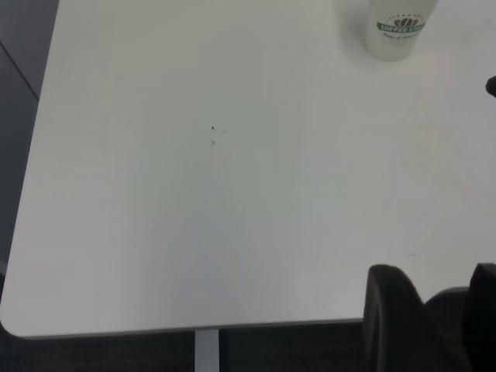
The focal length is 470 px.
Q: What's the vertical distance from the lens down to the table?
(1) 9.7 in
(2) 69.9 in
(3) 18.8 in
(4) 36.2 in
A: 3
